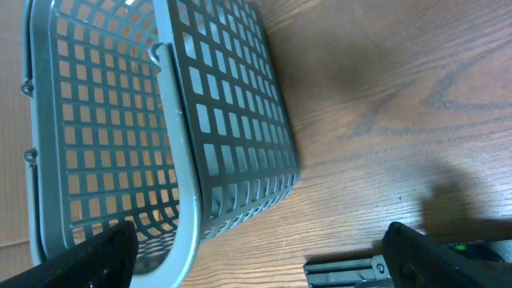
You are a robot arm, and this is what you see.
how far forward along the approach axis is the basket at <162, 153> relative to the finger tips 30 centimeters
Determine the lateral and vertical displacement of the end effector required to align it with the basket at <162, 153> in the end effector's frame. left 16 centimeters, then down 13 centimeters
